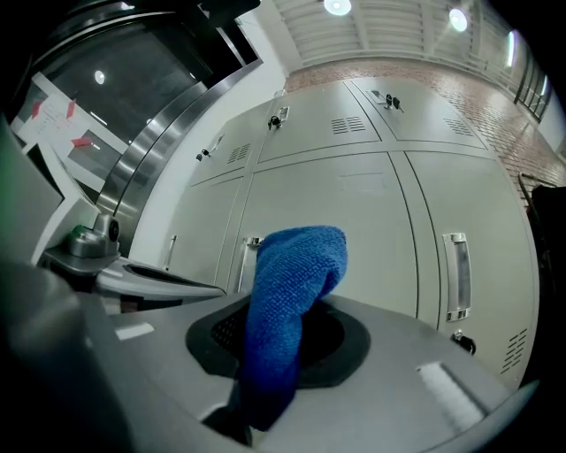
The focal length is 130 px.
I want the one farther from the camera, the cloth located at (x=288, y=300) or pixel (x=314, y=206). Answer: Pixel (x=314, y=206)
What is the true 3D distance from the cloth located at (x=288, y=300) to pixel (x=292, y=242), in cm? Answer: 3.3 centimeters
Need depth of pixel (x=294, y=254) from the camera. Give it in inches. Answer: 2.8 inches
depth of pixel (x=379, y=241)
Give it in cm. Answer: 13.7 centimeters
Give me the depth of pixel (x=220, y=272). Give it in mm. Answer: 212 millimeters
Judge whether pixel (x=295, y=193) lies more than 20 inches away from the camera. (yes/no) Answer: No
